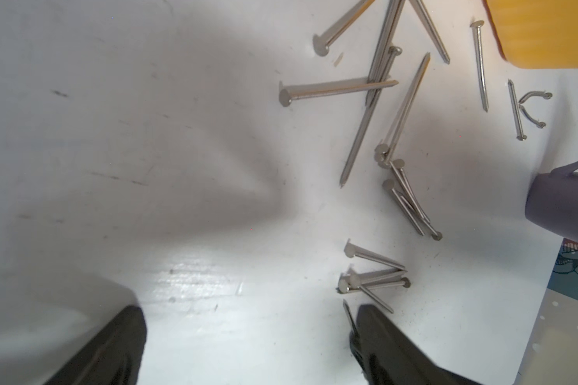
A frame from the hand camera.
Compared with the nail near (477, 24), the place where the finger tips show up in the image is lower.
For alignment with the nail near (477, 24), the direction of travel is right.
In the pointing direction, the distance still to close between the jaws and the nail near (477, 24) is 5.4 inches.
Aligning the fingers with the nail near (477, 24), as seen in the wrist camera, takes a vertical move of 3.5 inches up.
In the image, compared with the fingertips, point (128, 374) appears lower.
